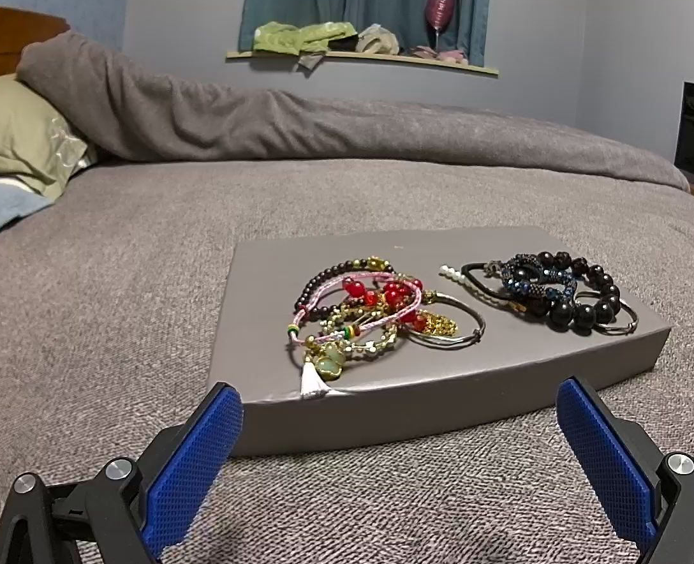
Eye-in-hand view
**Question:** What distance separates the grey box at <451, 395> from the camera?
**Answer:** Around 174 millimeters

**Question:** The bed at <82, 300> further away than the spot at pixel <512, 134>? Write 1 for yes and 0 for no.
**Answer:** 0

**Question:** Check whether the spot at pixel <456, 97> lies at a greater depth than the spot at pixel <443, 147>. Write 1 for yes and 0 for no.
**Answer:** 1

